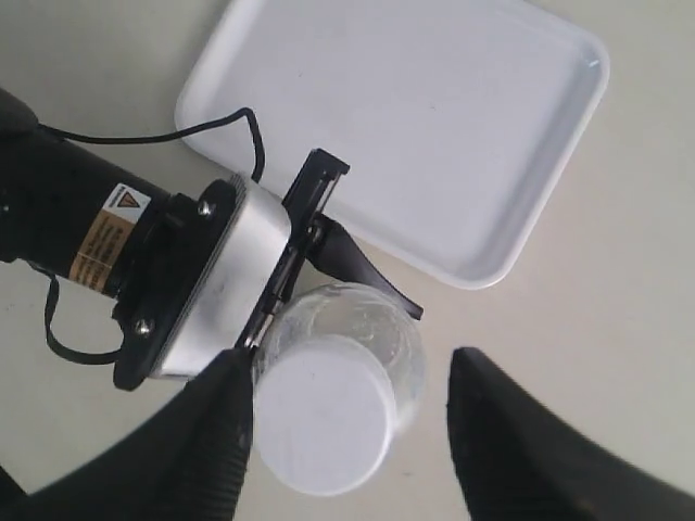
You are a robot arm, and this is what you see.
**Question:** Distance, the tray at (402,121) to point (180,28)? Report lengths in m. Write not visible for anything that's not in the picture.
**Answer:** 0.180 meters

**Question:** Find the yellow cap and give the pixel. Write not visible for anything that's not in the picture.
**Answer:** not visible

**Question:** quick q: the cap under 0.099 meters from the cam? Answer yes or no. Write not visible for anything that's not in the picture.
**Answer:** No

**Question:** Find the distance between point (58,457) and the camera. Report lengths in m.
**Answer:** 0.385 meters

